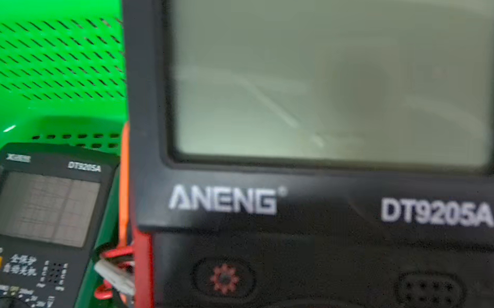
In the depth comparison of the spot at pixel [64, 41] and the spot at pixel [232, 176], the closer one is the spot at pixel [232, 176].
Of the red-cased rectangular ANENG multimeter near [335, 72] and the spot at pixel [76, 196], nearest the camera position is the red-cased rectangular ANENG multimeter near [335, 72].
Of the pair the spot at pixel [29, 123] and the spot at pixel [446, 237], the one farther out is the spot at pixel [29, 123].
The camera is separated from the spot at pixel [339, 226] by 5.7 cm.
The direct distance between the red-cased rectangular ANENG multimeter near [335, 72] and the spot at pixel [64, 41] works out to 18.8 cm.
